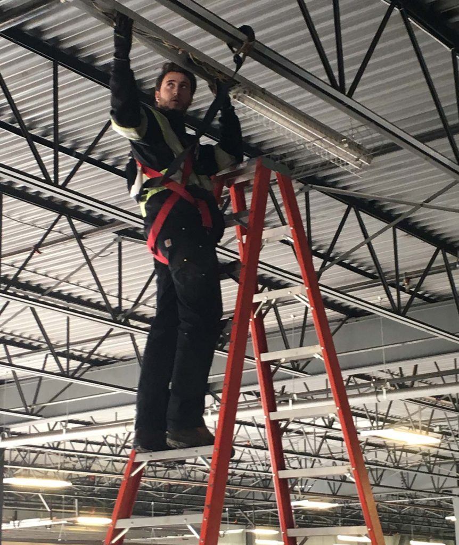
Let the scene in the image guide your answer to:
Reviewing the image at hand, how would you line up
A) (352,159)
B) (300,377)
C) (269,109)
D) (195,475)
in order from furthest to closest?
(195,475)
(300,377)
(352,159)
(269,109)

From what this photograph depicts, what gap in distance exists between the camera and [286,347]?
1647cm

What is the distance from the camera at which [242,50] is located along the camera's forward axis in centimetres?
630

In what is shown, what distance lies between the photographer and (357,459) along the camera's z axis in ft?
16.8

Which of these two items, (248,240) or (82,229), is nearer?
(248,240)

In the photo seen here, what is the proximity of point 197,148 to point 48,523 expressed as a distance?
29659 millimetres

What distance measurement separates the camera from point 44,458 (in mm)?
35188

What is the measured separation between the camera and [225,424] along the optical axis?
462 cm

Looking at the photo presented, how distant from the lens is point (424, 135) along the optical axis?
11406 mm

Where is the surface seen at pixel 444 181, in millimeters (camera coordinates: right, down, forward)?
(3237, -1376, 12688)

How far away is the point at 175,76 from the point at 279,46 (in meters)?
4.22

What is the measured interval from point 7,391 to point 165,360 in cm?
1864

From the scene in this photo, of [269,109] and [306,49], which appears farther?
[306,49]

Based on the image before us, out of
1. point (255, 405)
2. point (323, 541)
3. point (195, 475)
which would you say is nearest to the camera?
point (255, 405)

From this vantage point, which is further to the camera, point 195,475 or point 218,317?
point 195,475

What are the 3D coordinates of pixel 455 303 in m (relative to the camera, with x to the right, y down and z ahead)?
(4.28, 0.58, 15.98)

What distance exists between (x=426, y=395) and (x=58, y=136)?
394 inches

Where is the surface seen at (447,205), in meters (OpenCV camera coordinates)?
(3.51, -1.09, 13.58)

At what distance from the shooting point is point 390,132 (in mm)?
8719

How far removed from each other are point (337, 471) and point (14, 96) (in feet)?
22.9

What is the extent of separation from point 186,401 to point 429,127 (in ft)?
24.0

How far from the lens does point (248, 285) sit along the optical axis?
17.0ft

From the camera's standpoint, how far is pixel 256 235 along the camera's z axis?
543 centimetres
